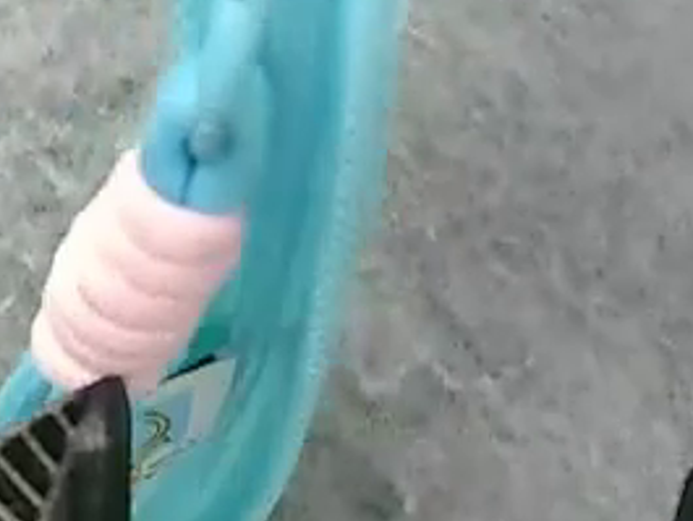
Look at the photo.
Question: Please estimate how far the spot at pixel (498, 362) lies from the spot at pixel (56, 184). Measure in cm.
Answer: Looks like 12.6 centimeters.

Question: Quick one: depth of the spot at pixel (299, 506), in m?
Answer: The spot at pixel (299, 506) sits about 0.286 meters away.

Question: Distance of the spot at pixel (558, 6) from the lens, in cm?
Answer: Estimated at 39.4 centimeters.

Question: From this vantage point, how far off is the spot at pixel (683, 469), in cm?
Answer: It's 32.4 centimeters away.

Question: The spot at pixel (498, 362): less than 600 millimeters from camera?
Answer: yes

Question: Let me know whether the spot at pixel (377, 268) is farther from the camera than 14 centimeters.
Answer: yes

